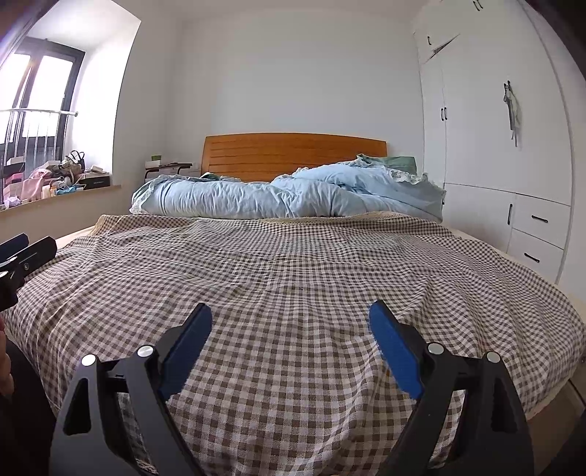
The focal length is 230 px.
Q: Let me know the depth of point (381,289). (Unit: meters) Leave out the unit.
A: 0.368
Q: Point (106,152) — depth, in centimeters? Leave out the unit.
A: 132.3
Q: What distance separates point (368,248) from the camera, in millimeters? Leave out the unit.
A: 594
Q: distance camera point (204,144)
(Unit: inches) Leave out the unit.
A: 78.4
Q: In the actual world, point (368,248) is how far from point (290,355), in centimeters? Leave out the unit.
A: 45.0
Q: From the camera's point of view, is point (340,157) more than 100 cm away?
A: yep
